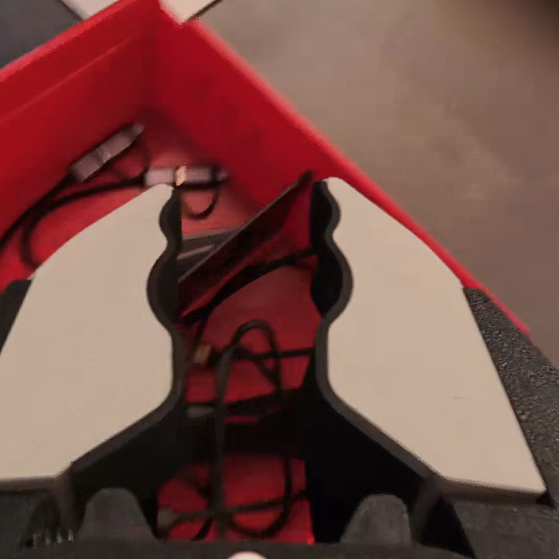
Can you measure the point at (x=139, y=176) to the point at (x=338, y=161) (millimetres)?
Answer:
I get 156 mm.
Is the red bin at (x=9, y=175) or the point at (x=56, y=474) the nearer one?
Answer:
The point at (x=56, y=474) is nearer the lens.
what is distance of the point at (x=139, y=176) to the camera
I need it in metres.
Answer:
0.355 m, roughly.
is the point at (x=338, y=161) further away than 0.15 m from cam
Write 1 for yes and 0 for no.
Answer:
1
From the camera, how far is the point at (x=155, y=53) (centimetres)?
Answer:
Looks like 32.2 cm.
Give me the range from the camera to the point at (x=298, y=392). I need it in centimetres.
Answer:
It's about 31.0 cm away.
